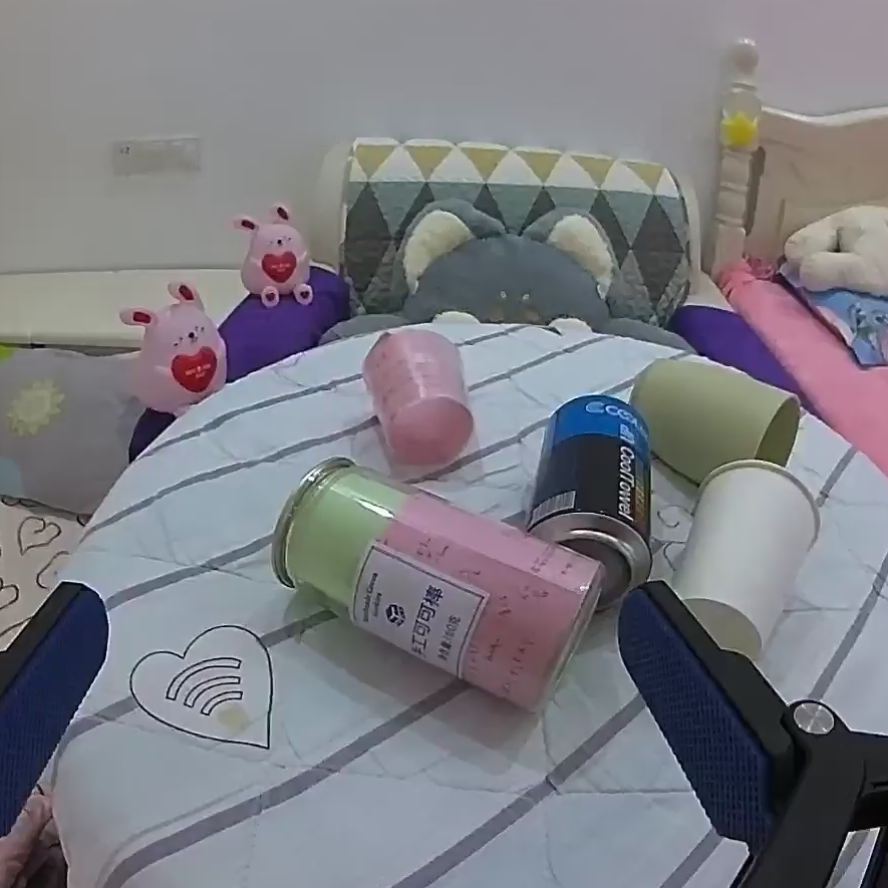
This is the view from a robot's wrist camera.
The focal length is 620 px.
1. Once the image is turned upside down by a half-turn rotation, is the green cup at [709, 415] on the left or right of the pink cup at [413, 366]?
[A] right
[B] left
[B] left
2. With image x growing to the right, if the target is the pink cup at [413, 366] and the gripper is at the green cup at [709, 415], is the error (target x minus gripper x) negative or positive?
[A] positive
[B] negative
[B] negative
